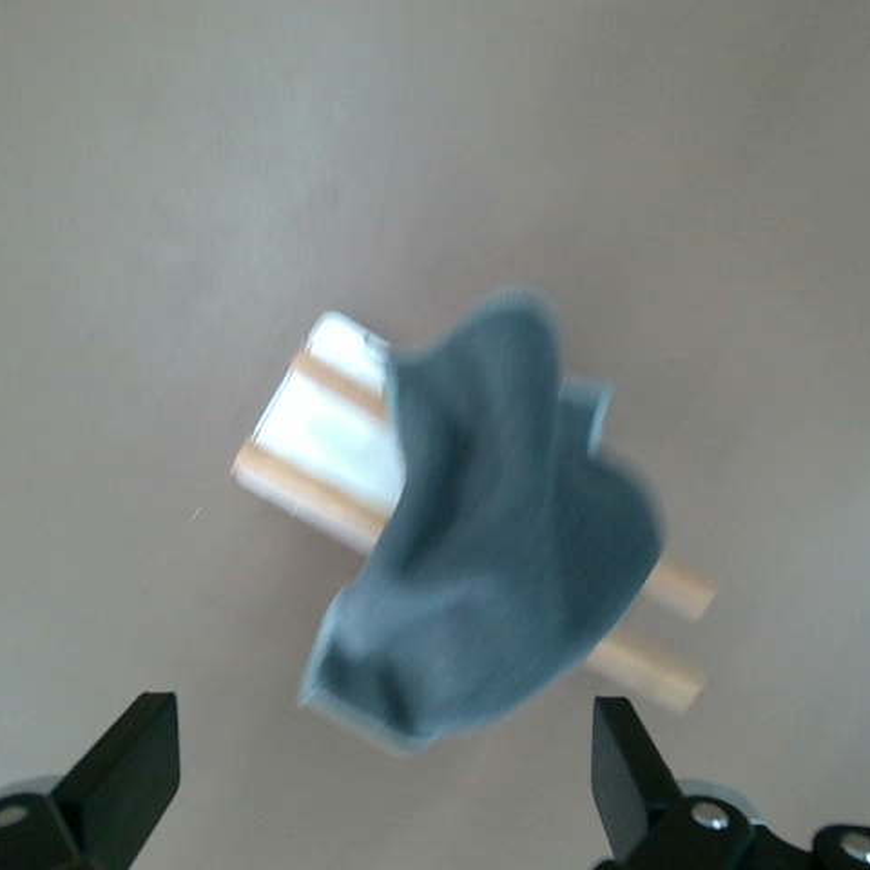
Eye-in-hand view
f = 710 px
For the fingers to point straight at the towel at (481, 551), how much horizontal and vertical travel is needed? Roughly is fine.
1 inch right / 0 inches up

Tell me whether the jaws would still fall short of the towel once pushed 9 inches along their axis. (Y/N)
N

